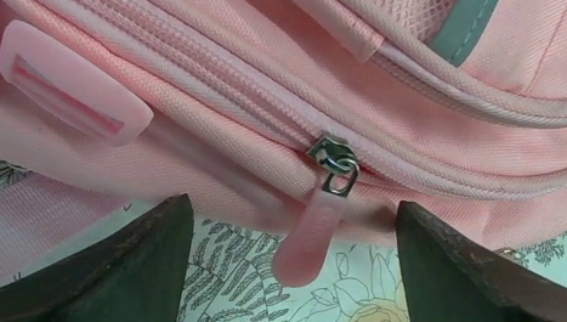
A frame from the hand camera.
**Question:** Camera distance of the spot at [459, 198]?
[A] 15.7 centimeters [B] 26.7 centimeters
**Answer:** [A]

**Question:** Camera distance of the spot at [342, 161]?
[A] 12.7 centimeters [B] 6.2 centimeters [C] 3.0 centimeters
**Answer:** [A]

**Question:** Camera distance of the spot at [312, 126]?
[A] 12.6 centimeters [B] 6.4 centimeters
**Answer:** [A]

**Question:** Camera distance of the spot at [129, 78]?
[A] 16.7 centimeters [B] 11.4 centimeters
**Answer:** [B]

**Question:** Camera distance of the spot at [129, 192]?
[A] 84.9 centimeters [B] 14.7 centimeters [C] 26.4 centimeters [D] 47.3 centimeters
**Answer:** [B]

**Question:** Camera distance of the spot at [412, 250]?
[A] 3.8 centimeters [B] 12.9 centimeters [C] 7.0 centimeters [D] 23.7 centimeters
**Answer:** [B]

